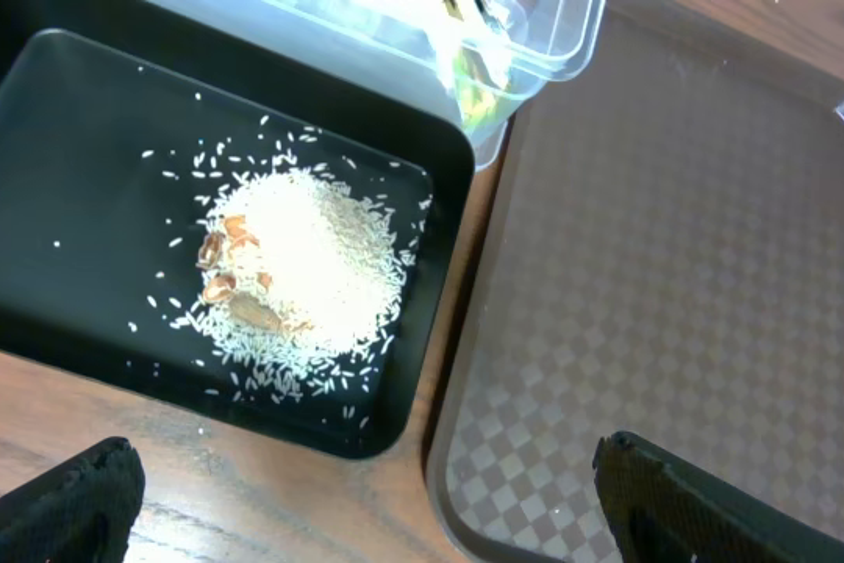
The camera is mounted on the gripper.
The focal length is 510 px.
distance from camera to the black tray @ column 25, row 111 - 275 mm
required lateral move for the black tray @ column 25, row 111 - left
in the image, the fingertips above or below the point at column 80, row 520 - above
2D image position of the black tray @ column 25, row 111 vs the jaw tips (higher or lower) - higher
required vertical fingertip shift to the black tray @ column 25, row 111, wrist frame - up 35 mm
